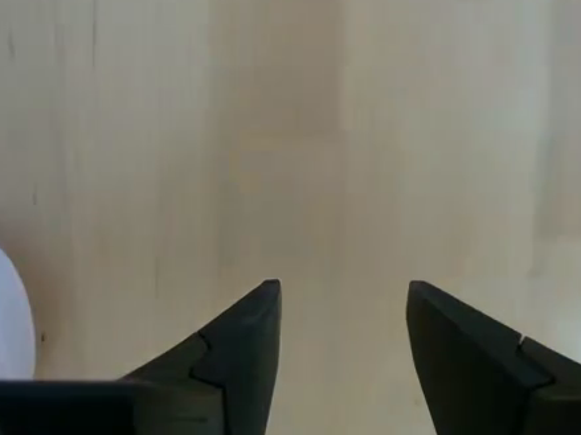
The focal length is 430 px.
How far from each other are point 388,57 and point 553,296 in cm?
14.0

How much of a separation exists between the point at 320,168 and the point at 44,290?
0.364 feet

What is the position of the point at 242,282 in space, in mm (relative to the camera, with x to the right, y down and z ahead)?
(-18, 25, 169)

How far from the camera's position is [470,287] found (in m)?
0.19

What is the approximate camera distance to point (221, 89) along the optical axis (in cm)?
16.3

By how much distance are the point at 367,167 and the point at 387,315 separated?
0.211ft

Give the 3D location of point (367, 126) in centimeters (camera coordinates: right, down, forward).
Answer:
(3.2, -3.8, 17.7)

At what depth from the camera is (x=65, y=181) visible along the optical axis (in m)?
0.15

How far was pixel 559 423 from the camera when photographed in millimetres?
50

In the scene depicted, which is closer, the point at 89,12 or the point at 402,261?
the point at 89,12

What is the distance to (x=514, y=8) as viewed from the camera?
18.9 centimetres

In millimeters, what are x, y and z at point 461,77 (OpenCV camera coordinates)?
(75, -61, 185)

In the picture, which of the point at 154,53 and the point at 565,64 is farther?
the point at 565,64

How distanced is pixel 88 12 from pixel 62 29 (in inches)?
0.41

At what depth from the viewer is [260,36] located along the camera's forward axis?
0.17 metres

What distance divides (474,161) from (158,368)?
0.554ft

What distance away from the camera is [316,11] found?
170 mm

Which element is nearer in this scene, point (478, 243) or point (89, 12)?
point (89, 12)

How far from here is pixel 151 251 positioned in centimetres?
16.0

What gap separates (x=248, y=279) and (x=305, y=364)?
0.143 ft

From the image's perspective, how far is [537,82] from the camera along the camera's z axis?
194mm
